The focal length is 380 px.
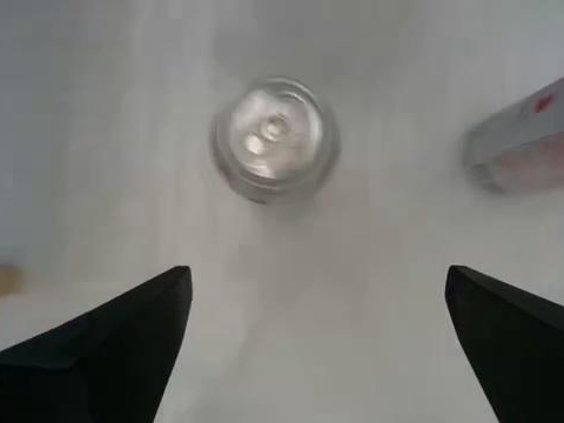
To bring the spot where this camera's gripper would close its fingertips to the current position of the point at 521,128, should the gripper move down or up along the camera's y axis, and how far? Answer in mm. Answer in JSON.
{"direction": "up", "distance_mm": 70}

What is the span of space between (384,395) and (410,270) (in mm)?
99

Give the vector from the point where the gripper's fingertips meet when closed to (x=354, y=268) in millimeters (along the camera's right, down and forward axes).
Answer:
(47, 25, 189)

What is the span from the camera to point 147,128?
0.989 ft

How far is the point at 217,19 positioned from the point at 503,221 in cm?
28.0

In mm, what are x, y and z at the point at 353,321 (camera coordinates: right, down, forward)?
(56, 86, 297)

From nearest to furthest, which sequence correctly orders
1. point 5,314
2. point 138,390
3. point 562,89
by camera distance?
point 138,390, point 562,89, point 5,314

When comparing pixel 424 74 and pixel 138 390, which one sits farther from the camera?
pixel 424 74

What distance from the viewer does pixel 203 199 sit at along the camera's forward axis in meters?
0.30

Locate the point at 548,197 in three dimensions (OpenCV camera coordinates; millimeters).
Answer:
(212, -11, 302)

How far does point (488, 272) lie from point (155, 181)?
0.893 feet

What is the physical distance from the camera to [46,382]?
2.02 inches

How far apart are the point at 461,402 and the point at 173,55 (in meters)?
0.36

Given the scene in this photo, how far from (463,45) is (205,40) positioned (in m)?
0.21

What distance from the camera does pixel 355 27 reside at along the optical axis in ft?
1.00

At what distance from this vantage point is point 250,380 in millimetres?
294

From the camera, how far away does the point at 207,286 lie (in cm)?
29.7

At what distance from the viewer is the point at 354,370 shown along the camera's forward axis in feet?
0.97

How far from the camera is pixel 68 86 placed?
302mm

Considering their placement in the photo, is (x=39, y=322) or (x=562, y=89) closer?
(x=562, y=89)

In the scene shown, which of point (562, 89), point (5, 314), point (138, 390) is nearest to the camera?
point (138, 390)

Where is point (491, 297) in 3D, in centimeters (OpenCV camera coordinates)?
(4.7, 1.9, 8.4)

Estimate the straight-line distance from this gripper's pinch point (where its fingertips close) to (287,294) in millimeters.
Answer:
193

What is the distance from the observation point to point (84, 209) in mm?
298

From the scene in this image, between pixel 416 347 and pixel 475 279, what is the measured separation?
0.23m

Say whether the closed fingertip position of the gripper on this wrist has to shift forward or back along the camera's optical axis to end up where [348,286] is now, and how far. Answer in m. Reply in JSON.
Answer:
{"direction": "forward", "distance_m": 0.189}

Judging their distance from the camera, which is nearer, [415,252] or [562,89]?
[562,89]
